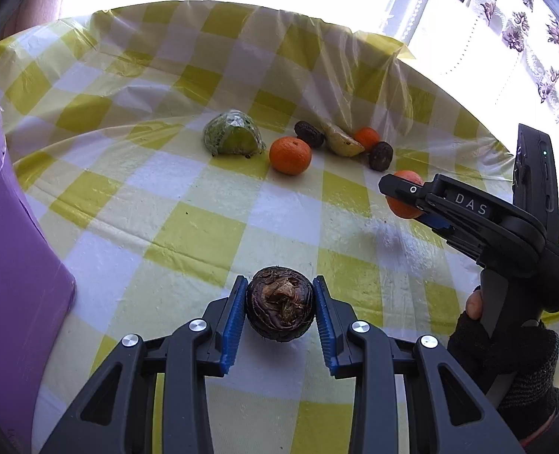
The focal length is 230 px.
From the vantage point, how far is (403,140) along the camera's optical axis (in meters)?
0.306

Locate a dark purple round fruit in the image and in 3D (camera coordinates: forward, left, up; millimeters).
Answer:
(280, 307), at (100, 0, -37)

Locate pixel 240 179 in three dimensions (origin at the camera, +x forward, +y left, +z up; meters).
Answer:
(0.202, 0.035, 0.043)

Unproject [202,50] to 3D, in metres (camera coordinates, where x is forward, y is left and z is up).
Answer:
(0.232, 0.106, 0.241)

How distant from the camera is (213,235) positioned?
0.156 m

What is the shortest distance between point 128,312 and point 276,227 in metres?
0.121

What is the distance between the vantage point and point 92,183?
151mm

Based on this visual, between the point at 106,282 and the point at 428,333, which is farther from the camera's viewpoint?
the point at 428,333

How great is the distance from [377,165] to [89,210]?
0.329 m

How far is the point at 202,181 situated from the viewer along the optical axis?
187 mm

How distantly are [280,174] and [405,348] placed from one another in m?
0.190

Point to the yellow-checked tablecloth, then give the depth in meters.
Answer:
(191, 237), 0.150 meters

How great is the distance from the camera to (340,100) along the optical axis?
0.933 feet

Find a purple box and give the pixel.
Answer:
(16, 270)

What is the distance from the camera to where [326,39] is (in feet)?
0.754

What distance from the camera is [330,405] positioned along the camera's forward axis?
99 mm

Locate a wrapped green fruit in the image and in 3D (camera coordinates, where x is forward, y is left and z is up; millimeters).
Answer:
(233,139), at (208, 44, 85)

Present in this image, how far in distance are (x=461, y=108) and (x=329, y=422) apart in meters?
0.451

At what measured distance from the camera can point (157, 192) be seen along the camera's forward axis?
16.6cm

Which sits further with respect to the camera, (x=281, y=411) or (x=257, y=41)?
(x=257, y=41)

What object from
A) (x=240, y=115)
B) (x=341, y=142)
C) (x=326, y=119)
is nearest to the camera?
(x=240, y=115)
